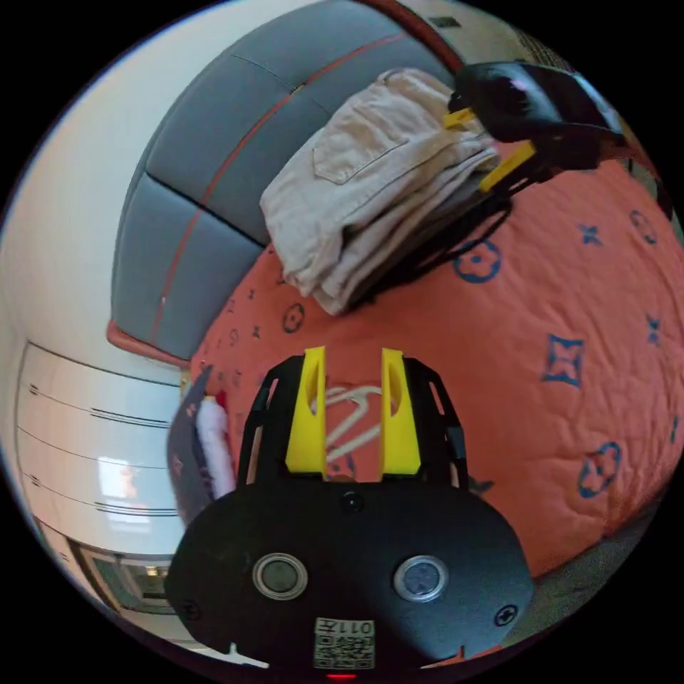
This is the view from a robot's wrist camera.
From this vantage point, how far off is the spot at pixel (287,234)?
[A] 21.1 centimetres
[B] 9.8 centimetres
[C] 6.7 centimetres
[D] 14.4 centimetres
=> A
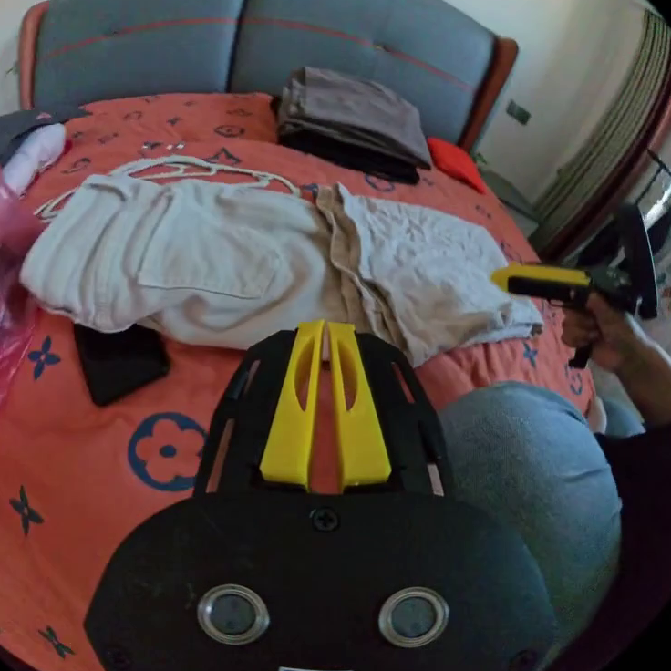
From this vantage point, how far off is the spot at pixel (433,186)?
[A] 25.9 centimetres
[B] 12.4 centimetres
[C] 53.9 centimetres
=> C
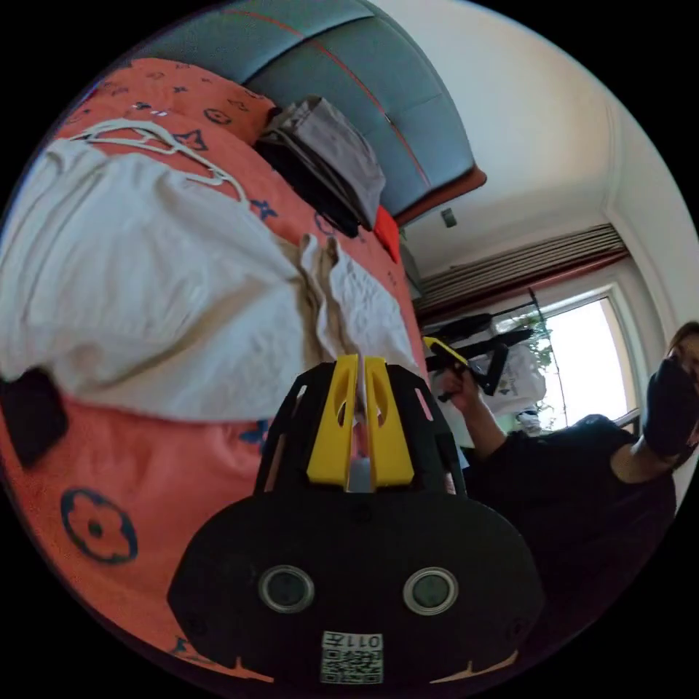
From this vantage point, how far off is the spot at pixel (298,231)?
[A] 43.7 centimetres
[B] 29.3 centimetres
=> B
